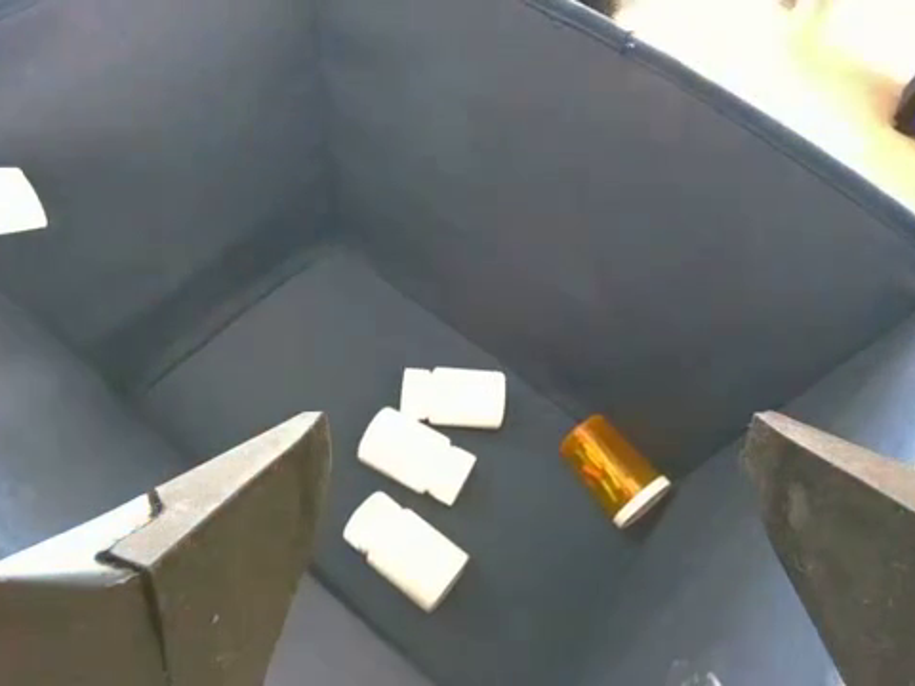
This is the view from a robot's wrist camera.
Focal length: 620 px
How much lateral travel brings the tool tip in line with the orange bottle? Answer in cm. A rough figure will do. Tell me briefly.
It's 7 centimetres right.
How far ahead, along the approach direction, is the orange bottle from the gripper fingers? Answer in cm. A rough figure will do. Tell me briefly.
Estimated 26 centimetres.
